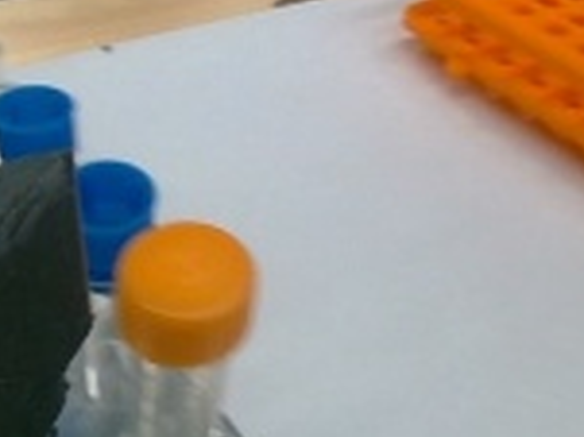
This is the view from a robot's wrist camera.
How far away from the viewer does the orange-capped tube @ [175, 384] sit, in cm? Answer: 13.0 cm
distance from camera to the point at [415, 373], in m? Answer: 0.286 m
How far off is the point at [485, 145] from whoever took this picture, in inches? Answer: 15.5 in
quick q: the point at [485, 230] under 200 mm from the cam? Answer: no
